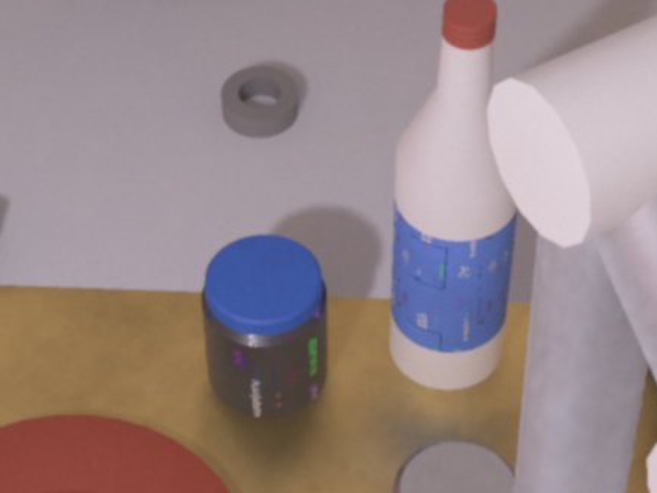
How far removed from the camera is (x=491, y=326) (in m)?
1.189

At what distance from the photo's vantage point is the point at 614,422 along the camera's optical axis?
2.743ft

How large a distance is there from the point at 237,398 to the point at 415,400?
0.119 meters

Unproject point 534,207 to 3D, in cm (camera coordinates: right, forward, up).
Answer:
(8.2, 73.9, 1.6)

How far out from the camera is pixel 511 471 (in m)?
1.051

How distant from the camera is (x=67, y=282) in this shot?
1.286 m

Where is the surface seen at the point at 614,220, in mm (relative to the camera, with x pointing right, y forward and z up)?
(110, 713, 10)

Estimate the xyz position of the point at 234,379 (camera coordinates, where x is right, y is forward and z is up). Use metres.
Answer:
(-0.060, 1.180, -0.085)

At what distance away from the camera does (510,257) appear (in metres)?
1.155

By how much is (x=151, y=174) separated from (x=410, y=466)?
1.289 feet

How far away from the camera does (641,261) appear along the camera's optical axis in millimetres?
727

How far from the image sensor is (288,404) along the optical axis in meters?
1.197

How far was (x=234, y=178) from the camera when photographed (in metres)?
1.350

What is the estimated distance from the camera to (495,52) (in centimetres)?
143.6
